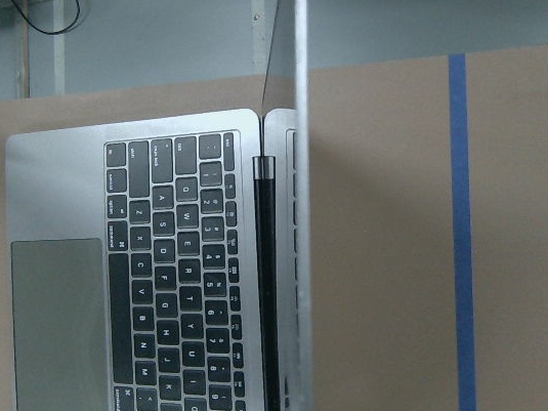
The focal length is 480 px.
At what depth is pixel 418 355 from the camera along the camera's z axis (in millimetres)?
307

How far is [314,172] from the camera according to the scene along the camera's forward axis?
1.064 feet

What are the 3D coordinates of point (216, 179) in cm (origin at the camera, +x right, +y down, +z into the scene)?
(-4.1, -1.8, 33.8)

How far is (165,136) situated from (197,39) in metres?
1.069

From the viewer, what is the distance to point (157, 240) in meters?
0.350

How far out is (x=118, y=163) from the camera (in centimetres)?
36.0

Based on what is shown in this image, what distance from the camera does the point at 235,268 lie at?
333mm

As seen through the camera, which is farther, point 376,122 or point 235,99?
point 235,99

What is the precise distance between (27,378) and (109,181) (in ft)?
0.576

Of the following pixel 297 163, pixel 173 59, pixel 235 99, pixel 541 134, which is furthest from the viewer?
pixel 173 59

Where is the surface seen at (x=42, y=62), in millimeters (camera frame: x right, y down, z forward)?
(-732, -454, 1484)

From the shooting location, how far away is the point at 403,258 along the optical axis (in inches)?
12.19

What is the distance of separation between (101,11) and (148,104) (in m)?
1.259

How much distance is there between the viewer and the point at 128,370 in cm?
35.6

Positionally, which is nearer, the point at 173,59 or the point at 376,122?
the point at 376,122

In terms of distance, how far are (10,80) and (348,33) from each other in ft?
3.584

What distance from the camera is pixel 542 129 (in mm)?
290

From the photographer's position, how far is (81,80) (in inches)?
56.69

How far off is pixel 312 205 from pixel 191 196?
89 millimetres

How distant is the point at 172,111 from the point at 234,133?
0.054 metres

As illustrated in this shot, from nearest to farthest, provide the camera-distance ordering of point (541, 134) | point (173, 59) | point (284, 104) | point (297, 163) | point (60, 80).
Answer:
point (297, 163), point (284, 104), point (541, 134), point (173, 59), point (60, 80)

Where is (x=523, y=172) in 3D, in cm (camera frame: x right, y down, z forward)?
(15.2, -2.0, 29.2)

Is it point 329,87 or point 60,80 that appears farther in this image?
point 60,80
